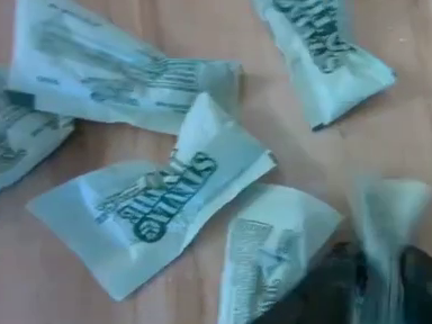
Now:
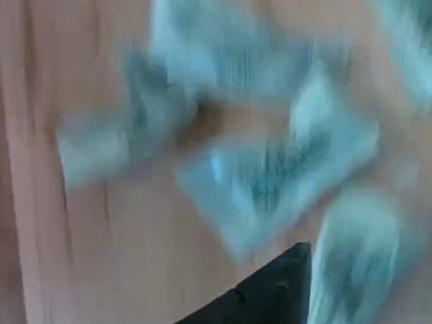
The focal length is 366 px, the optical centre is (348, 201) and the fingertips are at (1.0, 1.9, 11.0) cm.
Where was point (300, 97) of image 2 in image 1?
[186, 118]
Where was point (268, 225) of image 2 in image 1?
[153, 259]
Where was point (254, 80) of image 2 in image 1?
[135, 102]
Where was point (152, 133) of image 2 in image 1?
[10, 162]
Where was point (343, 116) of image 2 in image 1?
[233, 134]
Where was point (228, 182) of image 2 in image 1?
[102, 212]
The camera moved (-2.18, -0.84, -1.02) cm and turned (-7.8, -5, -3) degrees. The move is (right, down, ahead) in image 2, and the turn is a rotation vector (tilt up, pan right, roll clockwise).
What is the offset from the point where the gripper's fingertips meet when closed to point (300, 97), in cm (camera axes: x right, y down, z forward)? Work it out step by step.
In image 1: (186, 118)
Lens distortion: small
Without the rotation = (186, 118) rotated by (7.8, 5, 3) degrees = (223, 60)
Parallax in x = 223 − 300 = -77 px
Pixels from centre = 223 − 348 = -125 px
Depth = (focal length × move right − pixels from centre × move ahead) ÷ parallax = (366 × (-2.18) − (-125) × (-1.02)) ÷ (-77) = (-797.88 − 127.5) ÷ (-77) = -925.38 ÷ (-77) = 12.0 cm
Right of the camera = (x − centre x) × depth ÷ focal length = (300 − 348) × 12.0 ÷ 366 = -1.6 cm
Down from the camera = (y − centre y) × depth ÷ focal length = (97 − 201) × 12.0 ÷ 366 = -3.4 cm
Offset = (right, down, depth) − fingertips = (-1.6, -3.4, 12.0) − (1.0, 1.9, 11.0) = (-2.6, -5.3, 1.0) cm
Would closing now pinch that exact spot? no
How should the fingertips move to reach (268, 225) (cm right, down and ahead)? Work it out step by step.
In image 1: (153, 259)
Lens distortion: small
Without the rotation = (153, 259) rotated by (7.8, 5, 3) degrees = (193, 198)
Parallax in x = 193 − 268 = -75 px
Pixels from centre = 193 − 348 = -155 px
Depth = (focal length × move right − pixels from centre × move ahead) ÷ parallax = (366 × (-2.18) − (-155) × (-1.02)) ÷ (-75) = (-797.88 − 158.1) ÷ (-75) = -955.98 ÷ (-75) = 12.7 cm
Right of the camera = (x − centre x) × depth ÷ focal length = (268 − 348) × 12.7 ÷ 366 = -2.8 cm
Down from the camera = (y − centre y) × depth ÷ focal length = (225 − 201) × 12.7 ÷ 366 = 0.8 cm
Offset = (right, down, depth) − fingertips = (-2.8, 0.8, 12.7) − (1.0, 1.9, 11.0) = (-3.8, -1.1, 1.7) cm
Would closing now pinch that exact spot? no
